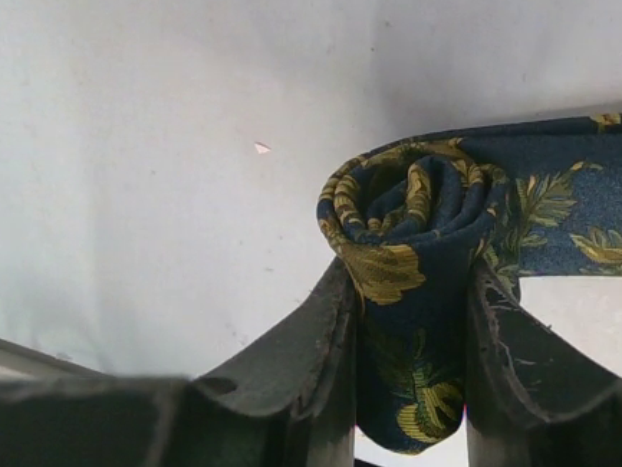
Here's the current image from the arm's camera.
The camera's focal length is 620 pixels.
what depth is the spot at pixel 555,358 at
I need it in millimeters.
79 mm.
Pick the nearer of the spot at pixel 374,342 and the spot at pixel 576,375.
That would be the spot at pixel 576,375.
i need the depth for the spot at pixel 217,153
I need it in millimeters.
Somewhere near 206 mm.
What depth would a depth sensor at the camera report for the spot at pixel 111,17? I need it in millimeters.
194 mm, roughly.
